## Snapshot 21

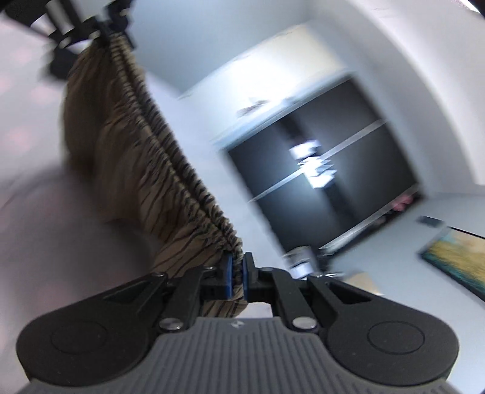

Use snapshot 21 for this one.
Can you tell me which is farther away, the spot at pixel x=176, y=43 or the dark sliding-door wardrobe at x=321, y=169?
the dark sliding-door wardrobe at x=321, y=169
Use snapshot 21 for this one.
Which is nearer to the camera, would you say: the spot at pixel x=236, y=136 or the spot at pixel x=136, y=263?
the spot at pixel x=136, y=263
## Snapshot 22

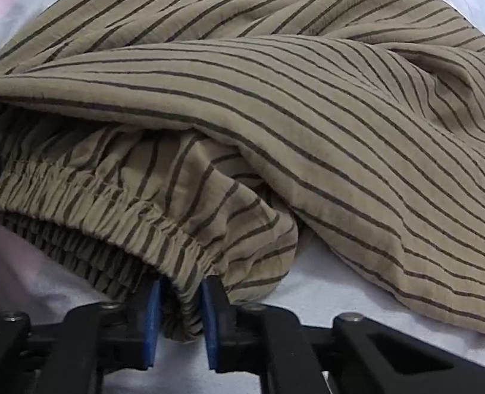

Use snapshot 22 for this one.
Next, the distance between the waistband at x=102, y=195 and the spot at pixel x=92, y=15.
11 cm
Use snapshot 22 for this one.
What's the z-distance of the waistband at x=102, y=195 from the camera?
15 cm
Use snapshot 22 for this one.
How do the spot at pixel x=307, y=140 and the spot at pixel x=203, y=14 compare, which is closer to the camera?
the spot at pixel x=307, y=140
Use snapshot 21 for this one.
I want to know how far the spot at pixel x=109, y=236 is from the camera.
43 cm
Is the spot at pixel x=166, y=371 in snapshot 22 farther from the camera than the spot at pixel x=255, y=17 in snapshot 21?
nope
